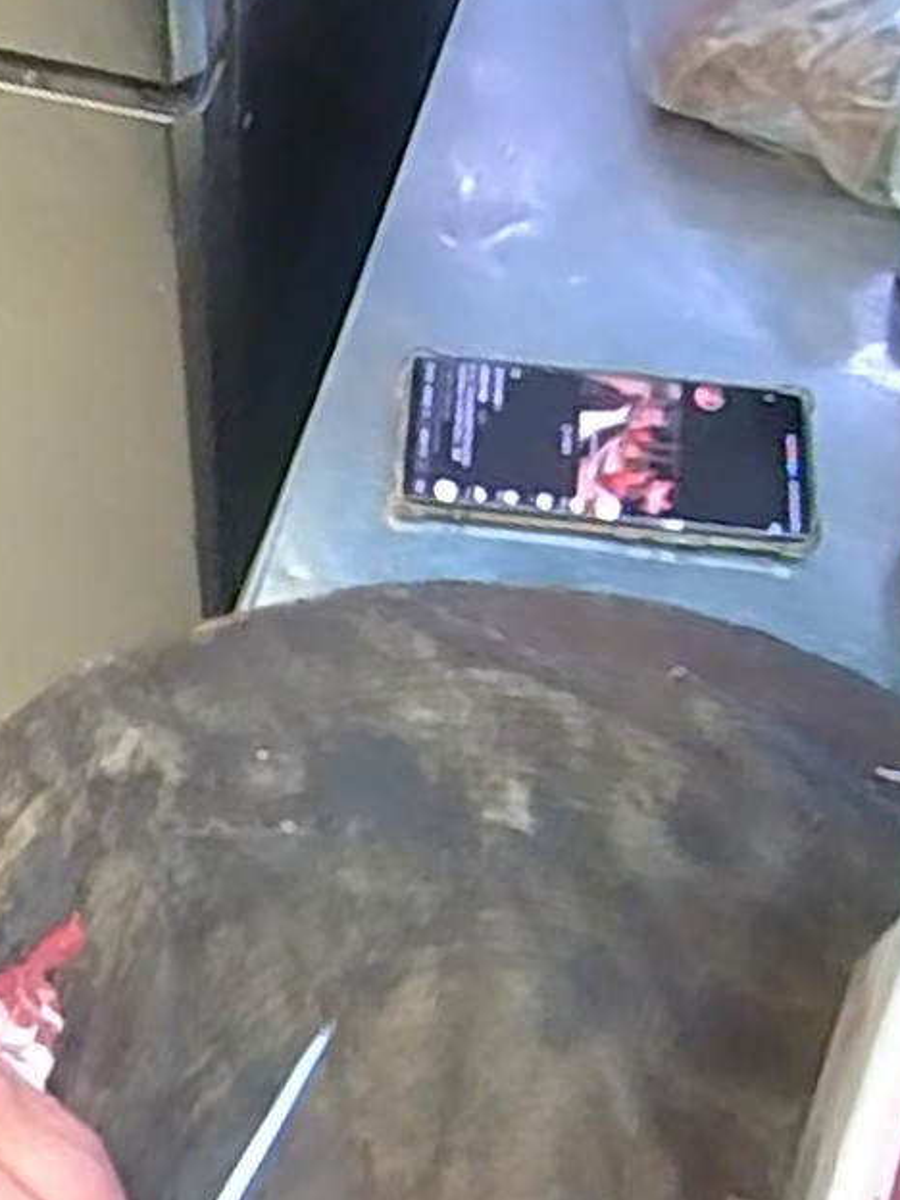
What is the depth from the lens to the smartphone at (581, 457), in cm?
57.5
